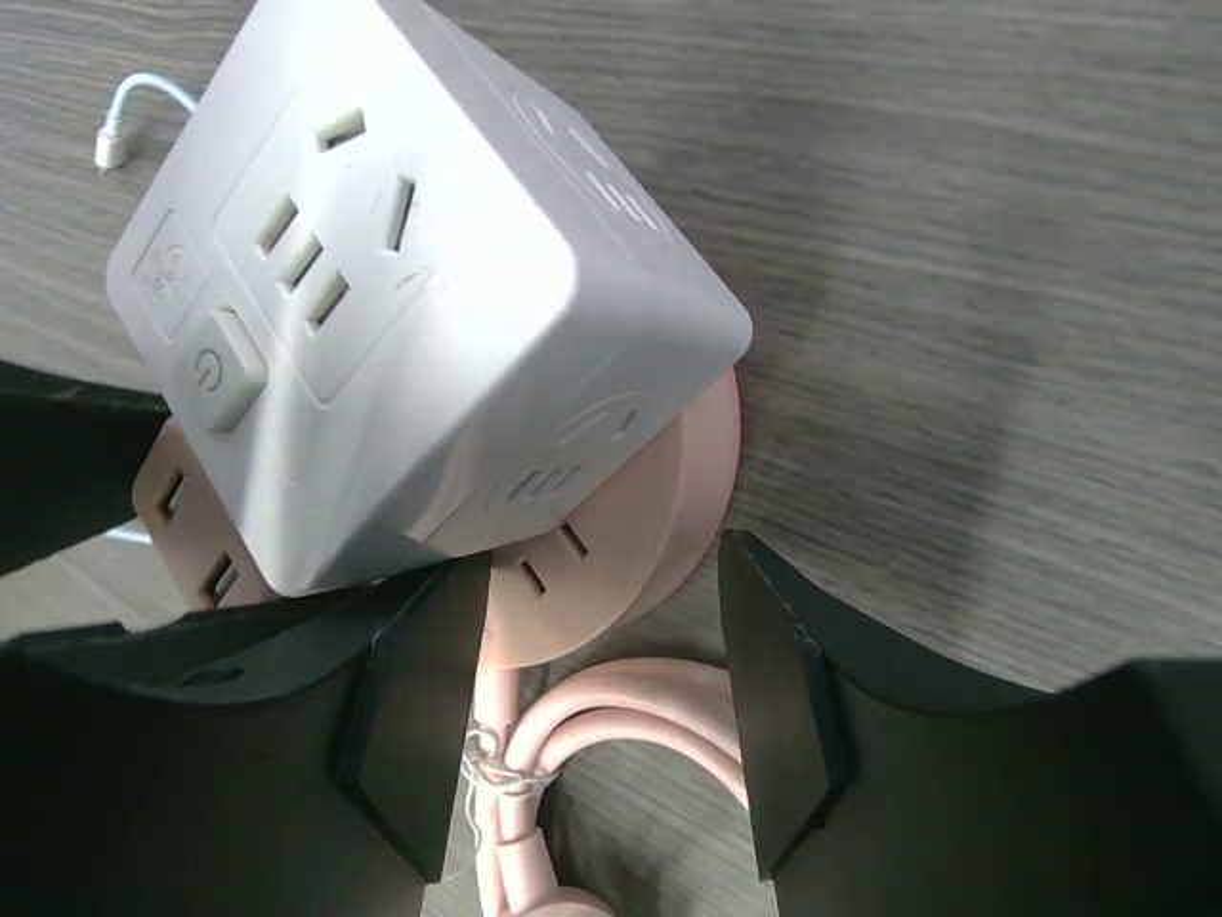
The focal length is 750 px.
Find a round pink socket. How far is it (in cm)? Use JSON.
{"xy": [621, 526], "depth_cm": 13.6}
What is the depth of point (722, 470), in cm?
14.8
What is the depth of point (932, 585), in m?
0.140
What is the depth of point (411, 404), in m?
0.080
